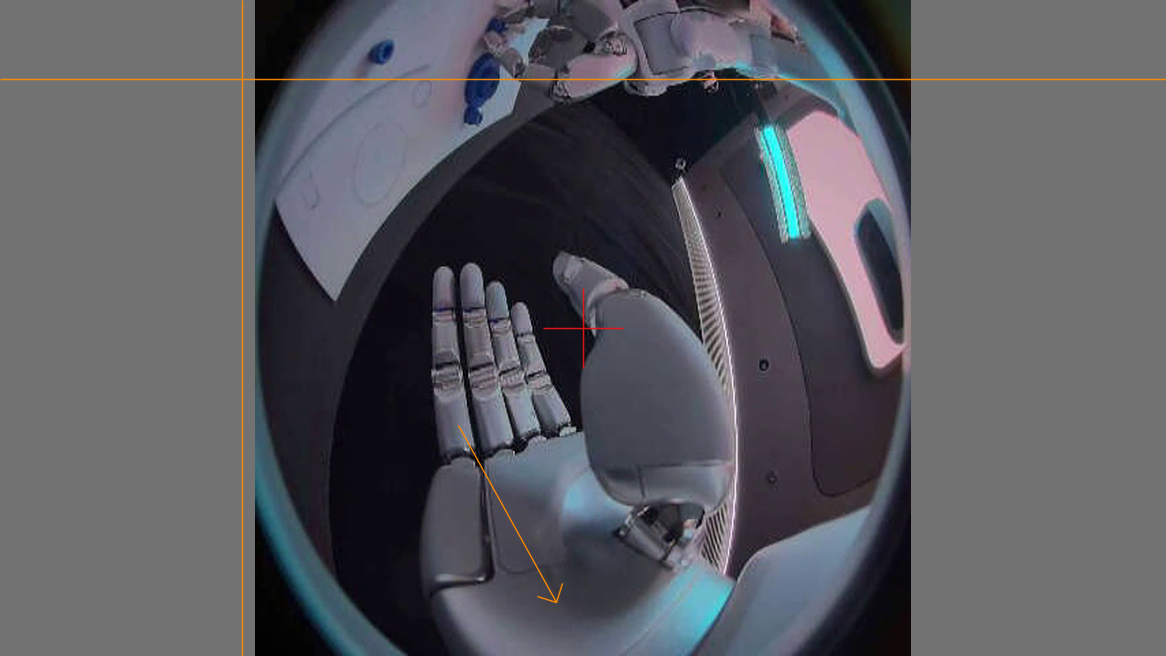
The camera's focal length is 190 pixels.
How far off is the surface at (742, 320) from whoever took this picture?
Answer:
Estimated at 1.43 meters.
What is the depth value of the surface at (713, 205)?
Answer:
I'd estimate 1.98 meters.
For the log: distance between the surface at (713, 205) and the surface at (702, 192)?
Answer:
Approximately 0.37 meters.
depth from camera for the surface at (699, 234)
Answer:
Depth: 2.12 meters.
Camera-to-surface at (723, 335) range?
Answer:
It's roughly 1.55 meters from the lens.
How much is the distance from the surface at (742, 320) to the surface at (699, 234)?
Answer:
roughly 1.21 meters
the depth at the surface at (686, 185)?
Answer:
Somewhere near 2.53 meters.
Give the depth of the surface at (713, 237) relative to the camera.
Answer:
Its depth is about 1.93 meters.
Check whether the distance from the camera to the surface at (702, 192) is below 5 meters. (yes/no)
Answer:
Yes.
